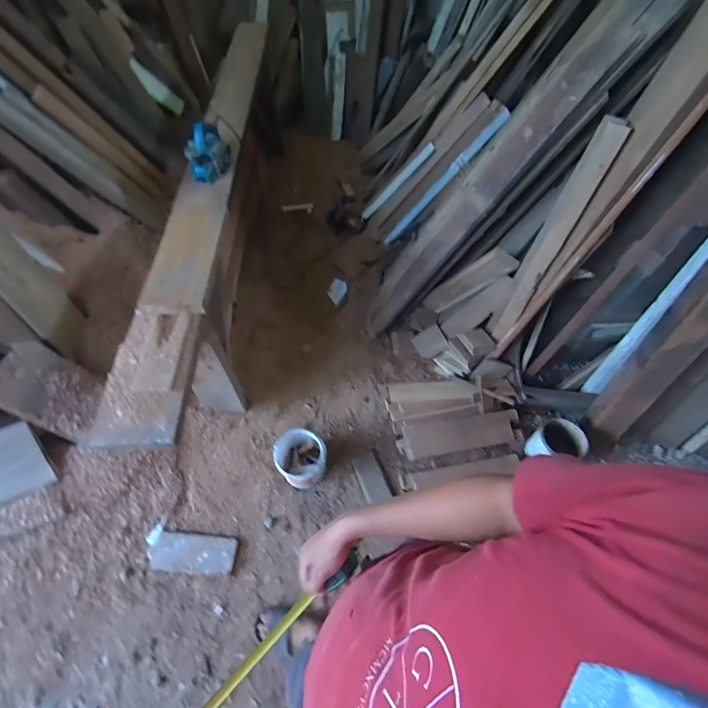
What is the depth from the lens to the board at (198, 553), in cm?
127.9
